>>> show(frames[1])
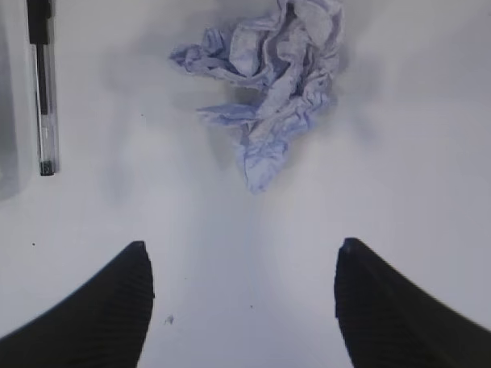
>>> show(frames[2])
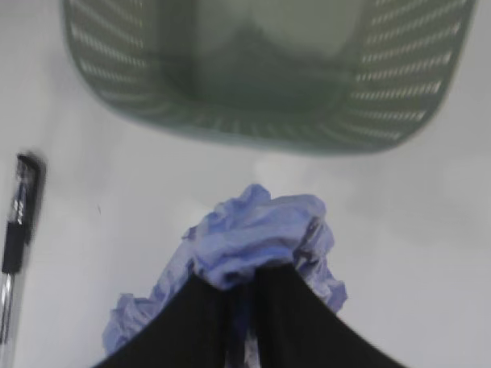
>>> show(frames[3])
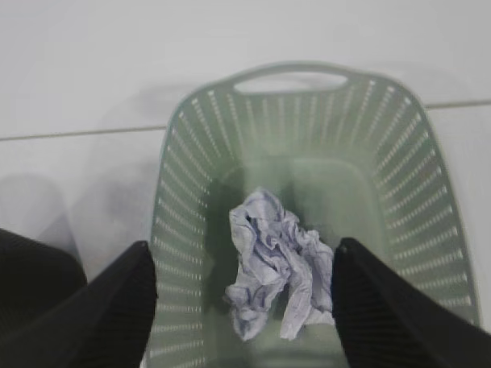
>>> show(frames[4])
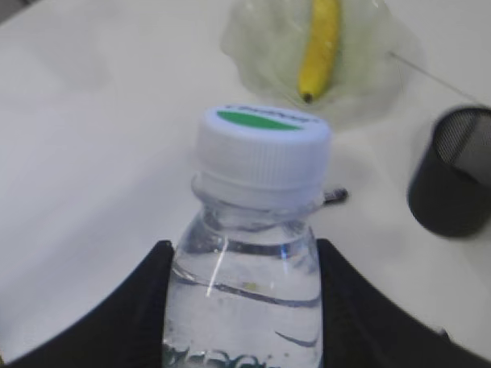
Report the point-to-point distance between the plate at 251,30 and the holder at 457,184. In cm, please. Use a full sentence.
Measured in 3D, the distance from the plate at 251,30 to the holder at 457,184 is 36.0 centimeters.
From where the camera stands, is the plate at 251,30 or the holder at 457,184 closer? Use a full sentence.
When the plate at 251,30 and the holder at 457,184 are compared by distance to the camera, the closer is the holder.
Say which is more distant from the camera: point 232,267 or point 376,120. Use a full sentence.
From the camera's viewpoint, the farther of point 232,267 and point 376,120 is point 376,120.
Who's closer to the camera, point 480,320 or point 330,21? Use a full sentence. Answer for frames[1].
The nearer to the camera, of point 480,320 and point 330,21, is point 330,21.
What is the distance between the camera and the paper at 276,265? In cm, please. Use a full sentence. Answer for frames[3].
The z-distance from the camera to the paper at 276,265 is 24.9 centimeters.
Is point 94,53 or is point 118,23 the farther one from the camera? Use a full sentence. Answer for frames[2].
Between point 94,53 and point 118,23, the one lying at greater depth is point 118,23.
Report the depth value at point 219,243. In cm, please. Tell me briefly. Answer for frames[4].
Point 219,243 is at a depth of 10.2 centimeters.
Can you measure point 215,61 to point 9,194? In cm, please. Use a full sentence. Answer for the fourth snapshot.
A straight line from point 215,61 to point 9,194 would be 32.2 centimeters long.
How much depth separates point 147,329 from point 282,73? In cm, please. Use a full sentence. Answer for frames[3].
The depth of point 282,73 exceeds that of point 147,329 by 22.5 centimeters.
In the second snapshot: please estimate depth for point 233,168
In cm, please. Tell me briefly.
Point 233,168 appears at a camera distance of 24.1 centimeters.
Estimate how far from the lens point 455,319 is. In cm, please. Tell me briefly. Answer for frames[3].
The distance from the camera to point 455,319 is 7.8 centimeters.
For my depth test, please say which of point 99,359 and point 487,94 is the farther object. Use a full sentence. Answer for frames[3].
Checking point 99,359 against point 487,94, the farther from the camera turns out to be point 487,94.
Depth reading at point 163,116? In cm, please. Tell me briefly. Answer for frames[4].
The distance from the camera to point 163,116 is 52.7 centimeters.
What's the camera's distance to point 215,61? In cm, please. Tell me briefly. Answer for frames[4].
From the lens, point 215,61 is about 56.2 centimeters away.
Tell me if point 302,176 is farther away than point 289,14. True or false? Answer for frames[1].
true
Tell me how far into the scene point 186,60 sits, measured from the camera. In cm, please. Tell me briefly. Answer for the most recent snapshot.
Point 186,60 appears at a camera distance of 57.0 centimeters.
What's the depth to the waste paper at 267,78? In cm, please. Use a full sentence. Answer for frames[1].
The depth at the waste paper at 267,78 is 20.7 centimeters.
